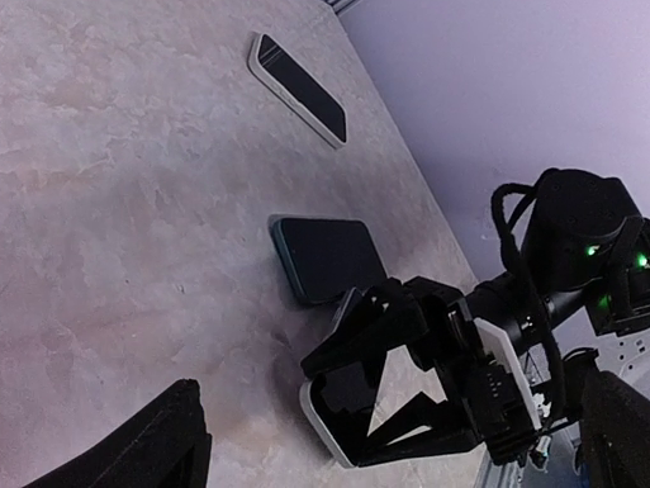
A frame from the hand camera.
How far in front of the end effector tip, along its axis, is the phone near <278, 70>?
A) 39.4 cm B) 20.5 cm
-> A
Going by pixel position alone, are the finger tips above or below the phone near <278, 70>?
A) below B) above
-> A
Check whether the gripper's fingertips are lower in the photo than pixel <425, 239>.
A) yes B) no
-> A
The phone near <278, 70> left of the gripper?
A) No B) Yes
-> B
